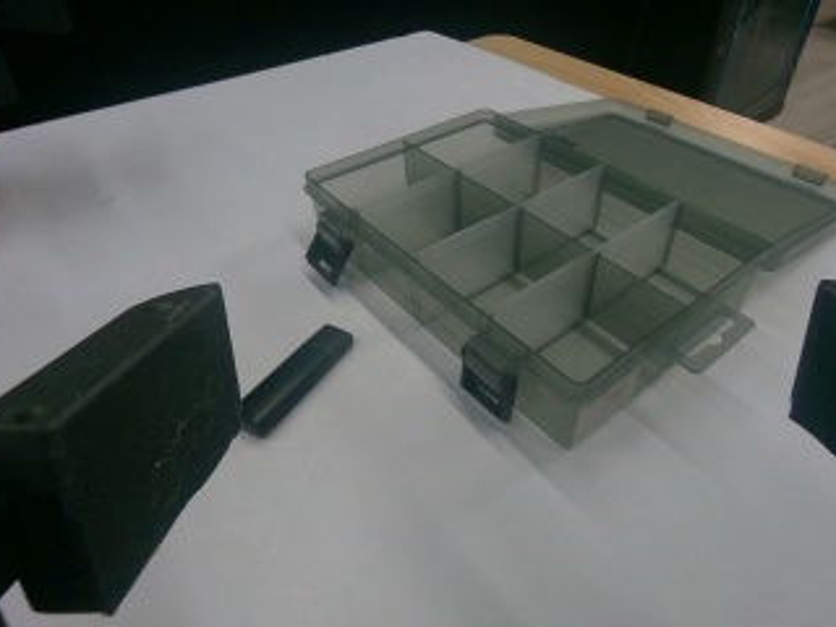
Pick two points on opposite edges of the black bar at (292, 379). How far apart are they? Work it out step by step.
Actual size ≈ 6.1 cm
Endpoints: (243, 429), (343, 329)
Size in the image = √((343 - 243)² + (429 - 329)²) = 141 px
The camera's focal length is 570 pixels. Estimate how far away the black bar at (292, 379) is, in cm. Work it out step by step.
Depth = focal length · actual size / size in the image = 570 · 6.1 / 141 = 24.7 cm
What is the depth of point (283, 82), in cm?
50.7
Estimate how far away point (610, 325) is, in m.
0.261
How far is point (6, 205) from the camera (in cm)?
35.6
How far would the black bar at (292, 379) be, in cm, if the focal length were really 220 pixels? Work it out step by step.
Depth = focal length · actual size / size in the image = 220 · 6.1 / 141 = 9.5 cm
